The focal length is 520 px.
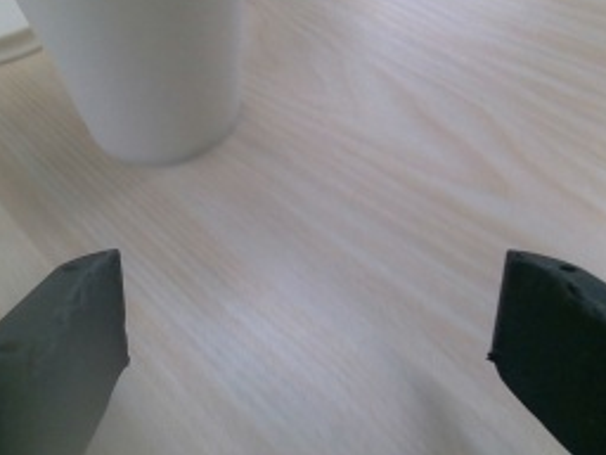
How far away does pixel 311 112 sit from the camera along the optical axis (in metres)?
0.190

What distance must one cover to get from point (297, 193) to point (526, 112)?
92mm

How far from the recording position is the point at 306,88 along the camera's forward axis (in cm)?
19.8

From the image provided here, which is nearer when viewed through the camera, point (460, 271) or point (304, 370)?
point (304, 370)

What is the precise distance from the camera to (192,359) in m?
0.131

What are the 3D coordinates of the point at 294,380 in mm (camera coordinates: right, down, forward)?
(-2, 39, 129)

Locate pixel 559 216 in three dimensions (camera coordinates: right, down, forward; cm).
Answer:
(7.9, -0.3, 16.5)

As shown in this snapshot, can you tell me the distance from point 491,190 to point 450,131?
1.11 inches

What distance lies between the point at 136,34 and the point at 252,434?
0.354 ft

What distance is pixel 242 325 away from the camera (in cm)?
13.8

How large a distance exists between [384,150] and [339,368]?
0.265 feet

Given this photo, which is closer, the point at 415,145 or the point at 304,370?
the point at 304,370

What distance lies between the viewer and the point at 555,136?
0.612 ft

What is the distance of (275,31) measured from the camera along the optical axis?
0.715ft

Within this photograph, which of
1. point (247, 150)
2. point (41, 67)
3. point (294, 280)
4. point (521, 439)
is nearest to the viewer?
point (521, 439)

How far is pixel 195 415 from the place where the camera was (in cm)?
12.2

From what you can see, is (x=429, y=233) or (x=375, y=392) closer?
(x=375, y=392)

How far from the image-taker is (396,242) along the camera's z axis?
15.6 cm

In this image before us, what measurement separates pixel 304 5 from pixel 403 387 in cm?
17.1

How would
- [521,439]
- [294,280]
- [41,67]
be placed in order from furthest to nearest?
1. [41,67]
2. [294,280]
3. [521,439]

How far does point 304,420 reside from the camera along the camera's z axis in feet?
0.404

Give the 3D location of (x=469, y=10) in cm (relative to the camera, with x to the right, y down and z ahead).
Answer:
(7.2, -9.4, 23.2)

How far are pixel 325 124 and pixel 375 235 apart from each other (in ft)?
0.166
